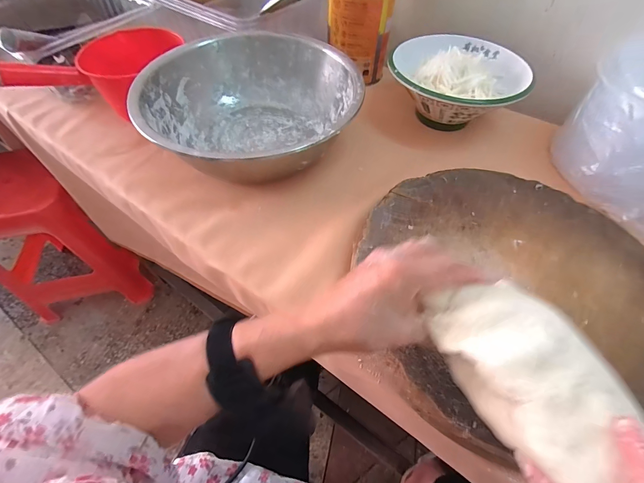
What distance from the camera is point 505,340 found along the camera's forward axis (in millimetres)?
199

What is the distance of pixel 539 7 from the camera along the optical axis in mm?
546

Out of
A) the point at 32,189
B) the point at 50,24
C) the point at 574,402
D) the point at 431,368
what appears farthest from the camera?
the point at 32,189

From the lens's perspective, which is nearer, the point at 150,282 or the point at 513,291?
the point at 513,291

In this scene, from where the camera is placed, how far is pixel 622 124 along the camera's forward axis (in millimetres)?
408

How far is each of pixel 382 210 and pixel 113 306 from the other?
46.24 inches

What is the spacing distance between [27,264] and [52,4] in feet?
2.584

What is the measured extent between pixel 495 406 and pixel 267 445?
0.329 m

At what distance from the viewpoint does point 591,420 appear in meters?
0.172

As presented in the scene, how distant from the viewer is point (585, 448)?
6.61 inches

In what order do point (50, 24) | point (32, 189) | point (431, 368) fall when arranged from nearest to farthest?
point (431, 368), point (50, 24), point (32, 189)

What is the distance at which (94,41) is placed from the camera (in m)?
0.560

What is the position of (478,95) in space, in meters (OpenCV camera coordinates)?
(0.252, -0.236, 0.500)

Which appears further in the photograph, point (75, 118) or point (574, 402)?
point (75, 118)

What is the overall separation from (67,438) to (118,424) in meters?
0.026

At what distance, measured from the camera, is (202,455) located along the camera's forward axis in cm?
38.1

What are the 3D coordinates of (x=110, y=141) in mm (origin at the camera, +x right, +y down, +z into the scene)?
(-386, -183, 566)

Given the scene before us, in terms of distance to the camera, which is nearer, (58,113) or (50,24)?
(58,113)

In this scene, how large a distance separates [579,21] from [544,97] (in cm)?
12.1

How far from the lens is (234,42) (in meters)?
0.569

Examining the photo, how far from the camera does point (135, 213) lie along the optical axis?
0.479m

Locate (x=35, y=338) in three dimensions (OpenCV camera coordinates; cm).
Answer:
(-97.6, 32.9, 105.5)

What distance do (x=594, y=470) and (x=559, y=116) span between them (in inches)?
25.89
